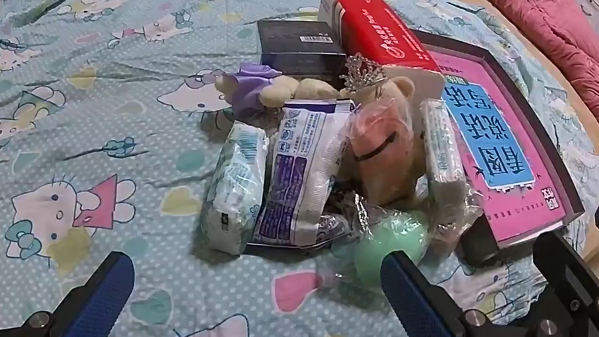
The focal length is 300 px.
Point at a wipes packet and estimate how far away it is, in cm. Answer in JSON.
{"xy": [233, 200], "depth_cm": 17.0}
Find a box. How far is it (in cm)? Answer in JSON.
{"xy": [299, 48], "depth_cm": 24.5}
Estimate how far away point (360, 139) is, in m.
0.165
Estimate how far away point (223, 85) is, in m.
0.232
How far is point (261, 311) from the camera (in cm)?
18.1
